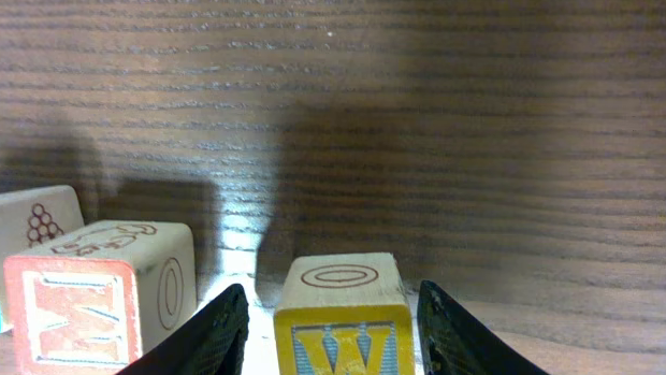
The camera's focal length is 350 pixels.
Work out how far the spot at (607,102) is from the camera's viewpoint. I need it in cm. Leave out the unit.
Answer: 9.4
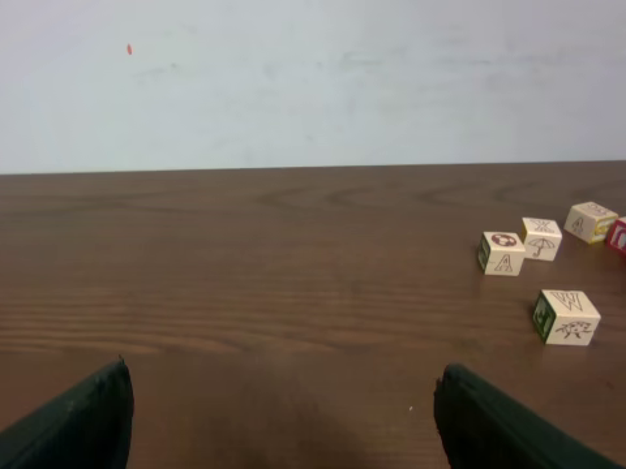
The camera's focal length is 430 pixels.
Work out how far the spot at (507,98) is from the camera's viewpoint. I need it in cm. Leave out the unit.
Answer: 57.2
